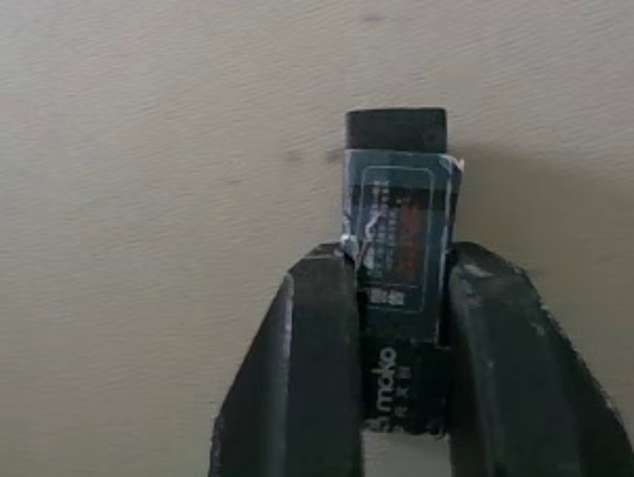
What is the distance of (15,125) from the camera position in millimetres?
148

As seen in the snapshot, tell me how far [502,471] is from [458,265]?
0.04 m

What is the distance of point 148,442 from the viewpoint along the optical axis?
0.13m

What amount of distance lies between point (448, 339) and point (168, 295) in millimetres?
50

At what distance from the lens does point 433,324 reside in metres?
0.11

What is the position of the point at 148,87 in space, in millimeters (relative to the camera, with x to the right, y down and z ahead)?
(-29, -26, 144)

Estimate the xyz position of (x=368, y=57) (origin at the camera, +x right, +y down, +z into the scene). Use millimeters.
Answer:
(8, -29, 135)

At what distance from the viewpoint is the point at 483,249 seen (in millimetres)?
115

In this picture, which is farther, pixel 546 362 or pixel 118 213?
pixel 118 213

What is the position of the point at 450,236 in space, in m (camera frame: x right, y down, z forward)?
(0.018, 0.000, 0.110)

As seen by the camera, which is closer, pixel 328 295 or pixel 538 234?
pixel 328 295

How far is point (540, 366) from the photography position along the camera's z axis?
88 mm

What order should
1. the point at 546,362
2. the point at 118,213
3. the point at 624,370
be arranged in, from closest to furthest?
the point at 546,362
the point at 624,370
the point at 118,213

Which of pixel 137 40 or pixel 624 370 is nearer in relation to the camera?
pixel 624 370

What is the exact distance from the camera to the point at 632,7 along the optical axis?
12.6 centimetres

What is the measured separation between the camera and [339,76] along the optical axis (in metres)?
0.14

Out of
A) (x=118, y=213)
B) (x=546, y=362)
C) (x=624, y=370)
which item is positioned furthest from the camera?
(x=118, y=213)

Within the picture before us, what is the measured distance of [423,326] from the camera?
4.30 inches

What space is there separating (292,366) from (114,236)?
0.06 metres

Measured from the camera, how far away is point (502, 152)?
0.13 metres

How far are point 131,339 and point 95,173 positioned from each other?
30 millimetres

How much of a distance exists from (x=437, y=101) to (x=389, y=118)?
1.8 centimetres
